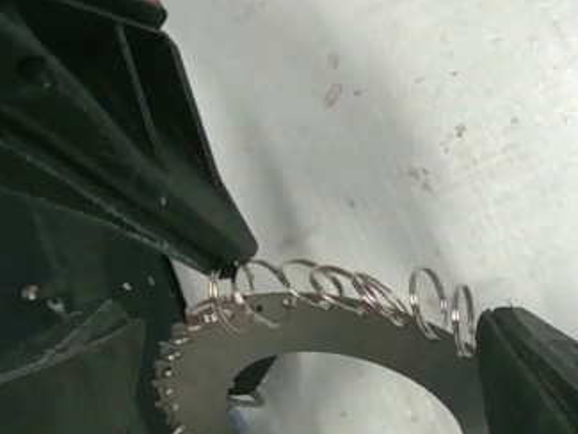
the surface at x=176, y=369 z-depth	26.7 centimeters.
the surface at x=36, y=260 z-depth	41.3 centimeters.
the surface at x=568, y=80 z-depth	31.4 centimeters.
